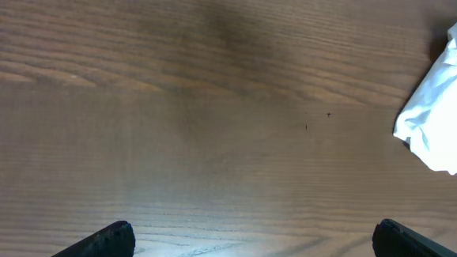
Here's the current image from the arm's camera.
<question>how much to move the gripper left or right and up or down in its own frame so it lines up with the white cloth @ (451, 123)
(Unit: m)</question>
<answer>right: 0.286 metres, down: 0.066 metres</answer>
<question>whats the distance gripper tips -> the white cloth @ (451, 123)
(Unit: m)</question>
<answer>about 0.402 metres</answer>
